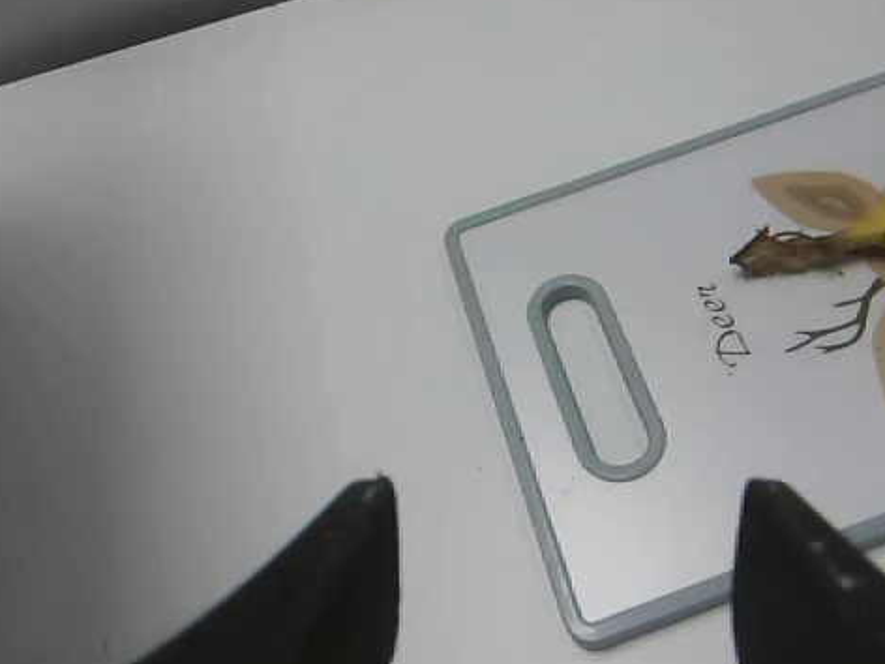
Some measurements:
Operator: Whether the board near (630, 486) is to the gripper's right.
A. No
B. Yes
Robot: B
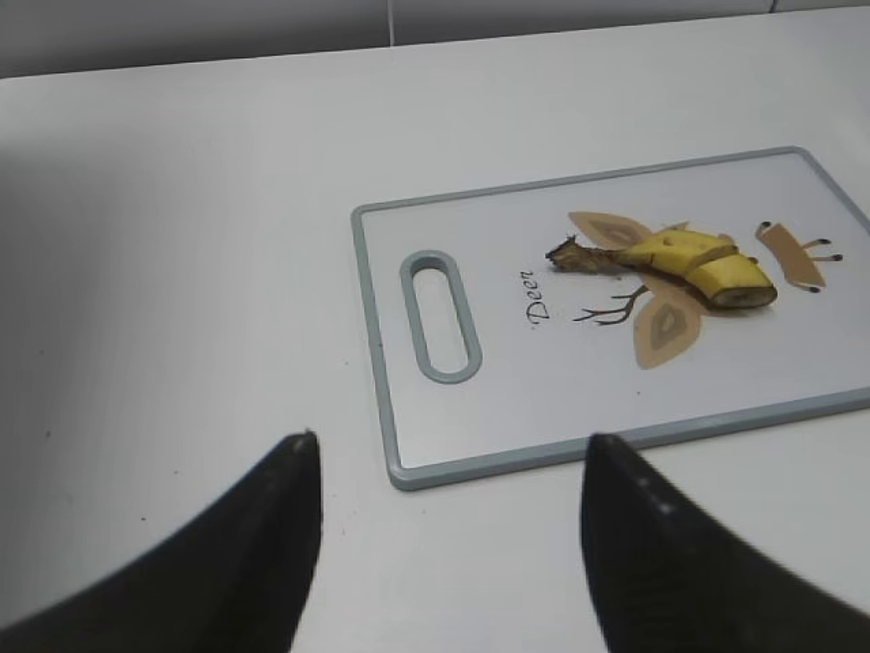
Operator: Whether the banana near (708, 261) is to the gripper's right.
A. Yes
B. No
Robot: A
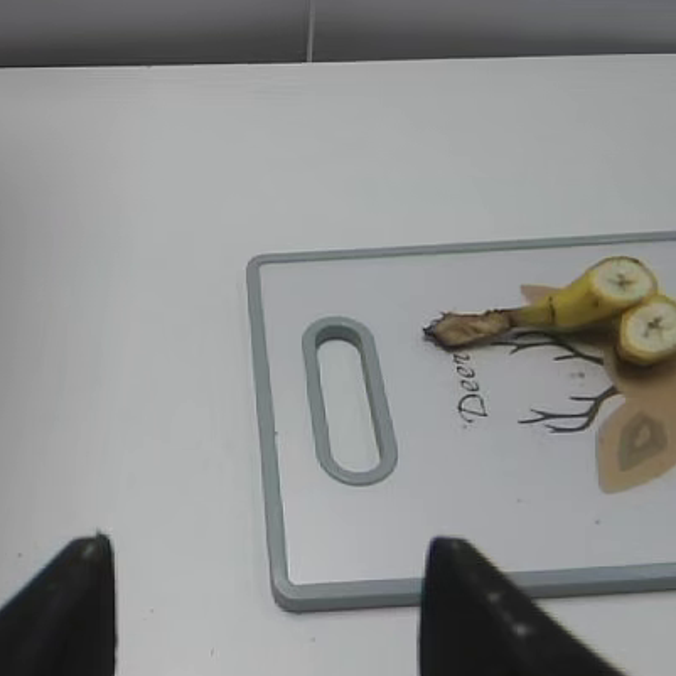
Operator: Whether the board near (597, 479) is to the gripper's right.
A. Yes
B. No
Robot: A
